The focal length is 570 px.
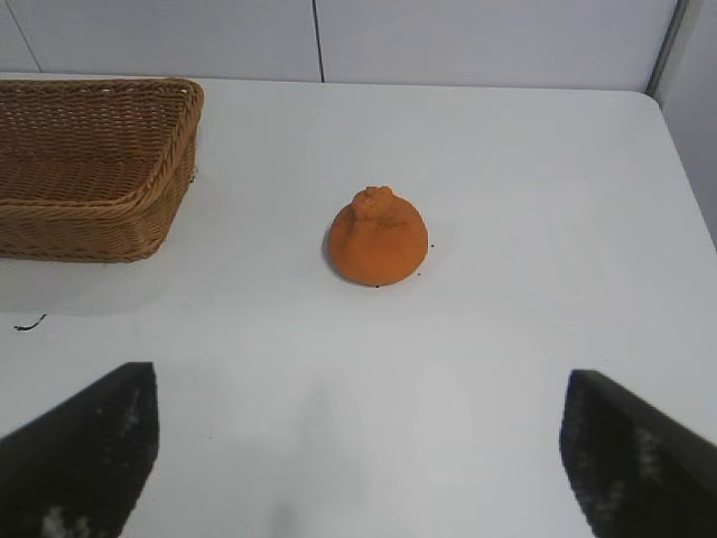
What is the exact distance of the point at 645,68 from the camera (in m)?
0.650

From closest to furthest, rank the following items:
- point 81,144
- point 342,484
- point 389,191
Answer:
point 342,484, point 389,191, point 81,144

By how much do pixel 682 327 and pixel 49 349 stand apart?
0.479m

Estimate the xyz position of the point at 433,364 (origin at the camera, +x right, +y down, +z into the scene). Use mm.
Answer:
(52, 79, 421)

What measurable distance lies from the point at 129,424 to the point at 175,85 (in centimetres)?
49.2

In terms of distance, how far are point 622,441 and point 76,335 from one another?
439 mm

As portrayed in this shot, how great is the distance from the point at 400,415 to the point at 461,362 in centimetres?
6.3

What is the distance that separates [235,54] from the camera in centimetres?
68.9

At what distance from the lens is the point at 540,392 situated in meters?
0.402

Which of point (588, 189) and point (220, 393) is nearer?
point (220, 393)

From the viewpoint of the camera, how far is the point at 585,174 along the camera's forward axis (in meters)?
0.573

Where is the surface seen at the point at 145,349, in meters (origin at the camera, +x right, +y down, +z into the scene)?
(-0.164, 0.070, 0.437)

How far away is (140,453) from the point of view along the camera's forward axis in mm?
112

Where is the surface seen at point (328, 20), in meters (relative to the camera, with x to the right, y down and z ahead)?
(-0.037, -0.264, 0.647)

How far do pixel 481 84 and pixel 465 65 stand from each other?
3.1cm

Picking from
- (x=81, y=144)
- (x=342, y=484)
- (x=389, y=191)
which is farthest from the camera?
(x=81, y=144)

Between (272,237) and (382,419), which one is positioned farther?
(272,237)

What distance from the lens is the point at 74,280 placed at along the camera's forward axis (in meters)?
0.489

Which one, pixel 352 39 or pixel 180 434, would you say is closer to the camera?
pixel 180 434

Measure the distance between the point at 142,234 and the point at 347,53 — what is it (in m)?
0.337

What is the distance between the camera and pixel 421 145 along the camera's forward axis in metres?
0.615

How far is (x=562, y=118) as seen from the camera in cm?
64.3

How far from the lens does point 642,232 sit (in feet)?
1.683
